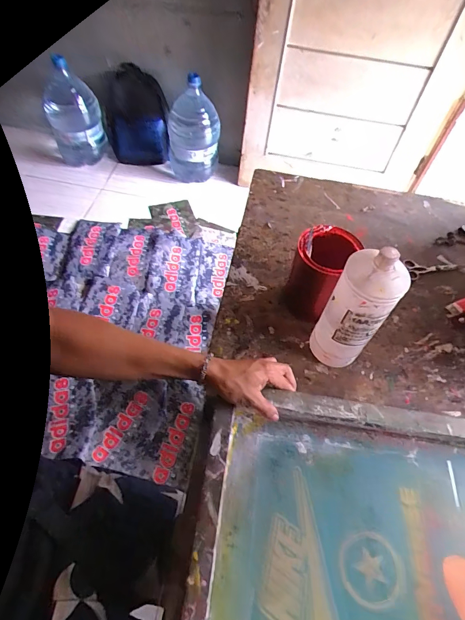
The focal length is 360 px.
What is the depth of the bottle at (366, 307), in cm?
54.1
